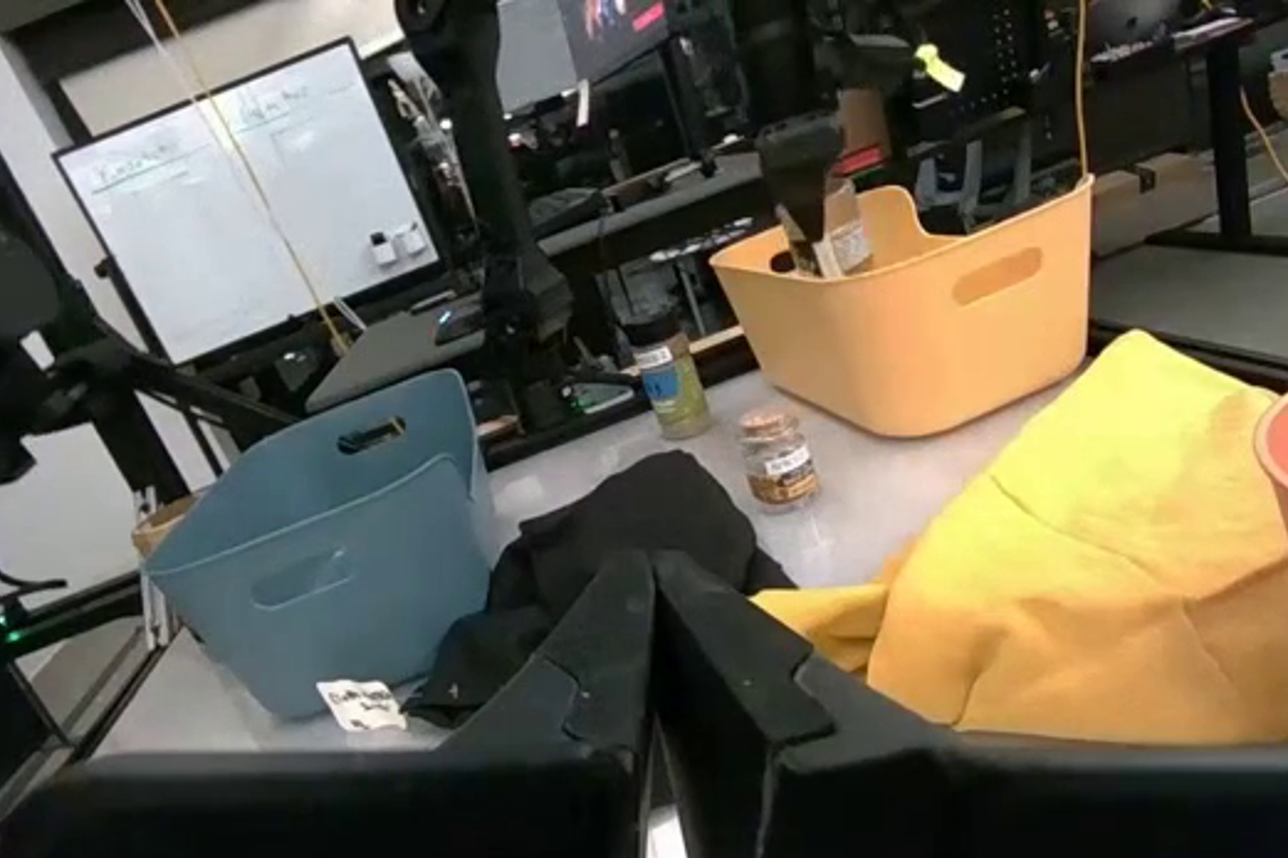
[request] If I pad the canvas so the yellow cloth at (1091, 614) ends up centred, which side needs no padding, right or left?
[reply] left
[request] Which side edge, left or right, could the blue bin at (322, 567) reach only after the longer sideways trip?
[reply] right
